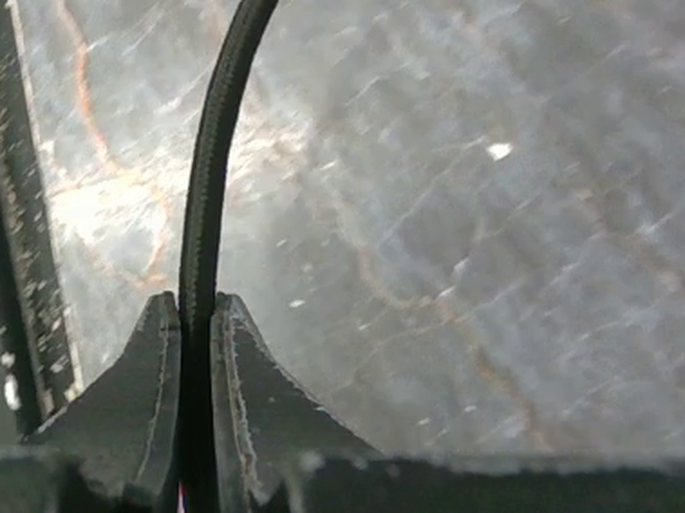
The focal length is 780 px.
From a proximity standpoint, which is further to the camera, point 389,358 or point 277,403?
point 389,358

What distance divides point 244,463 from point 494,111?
0.162 metres

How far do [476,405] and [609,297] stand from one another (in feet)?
0.141

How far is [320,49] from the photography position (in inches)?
8.59

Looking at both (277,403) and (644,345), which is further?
(644,345)

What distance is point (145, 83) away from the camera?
0.217m

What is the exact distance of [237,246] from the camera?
0.692 feet

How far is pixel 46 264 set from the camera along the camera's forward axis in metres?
0.211

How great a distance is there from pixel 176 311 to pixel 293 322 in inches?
3.17

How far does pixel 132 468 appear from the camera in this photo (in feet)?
0.229

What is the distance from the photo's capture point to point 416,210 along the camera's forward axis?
212 millimetres

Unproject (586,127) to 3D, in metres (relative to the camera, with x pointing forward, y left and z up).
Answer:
(0.215, -0.062, 0.034)

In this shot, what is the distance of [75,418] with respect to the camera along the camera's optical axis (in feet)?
0.276

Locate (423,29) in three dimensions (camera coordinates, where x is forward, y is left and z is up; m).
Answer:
(0.219, -0.022, 0.062)

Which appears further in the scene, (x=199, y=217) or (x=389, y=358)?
(x=389, y=358)

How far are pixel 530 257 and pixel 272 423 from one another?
5.39 inches

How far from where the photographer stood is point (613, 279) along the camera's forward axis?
21.0 cm

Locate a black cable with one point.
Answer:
[199, 221]
